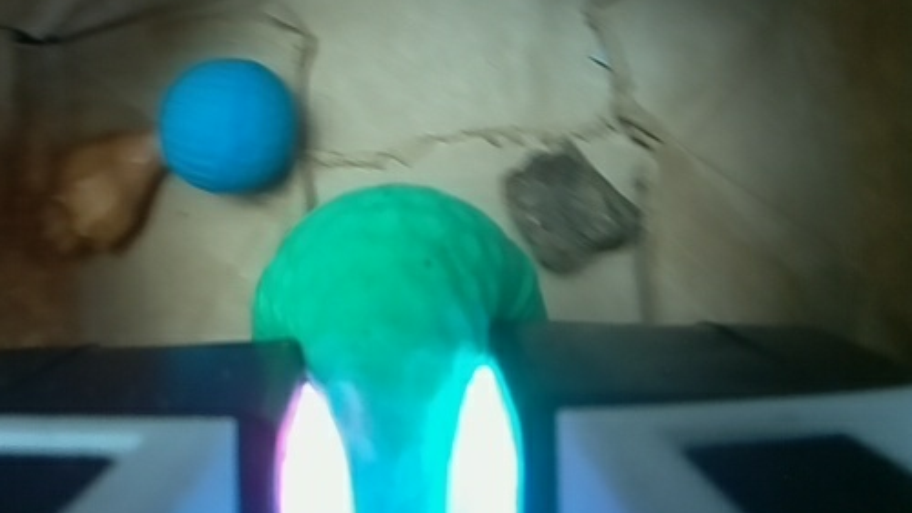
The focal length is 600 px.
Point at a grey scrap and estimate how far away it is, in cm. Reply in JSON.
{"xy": [570, 214], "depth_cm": 16.5}
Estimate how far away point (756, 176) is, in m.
0.17
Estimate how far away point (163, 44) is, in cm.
21.1
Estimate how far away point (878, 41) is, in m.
0.15
